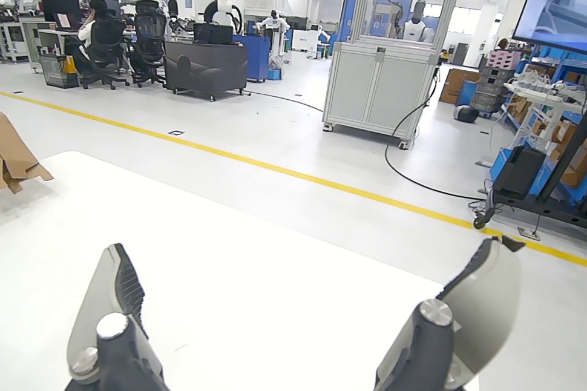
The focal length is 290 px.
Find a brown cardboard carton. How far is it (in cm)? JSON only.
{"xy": [453, 83], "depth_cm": 510.3}
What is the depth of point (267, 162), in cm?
230.8
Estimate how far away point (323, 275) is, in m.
0.483
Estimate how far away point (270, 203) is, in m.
1.826
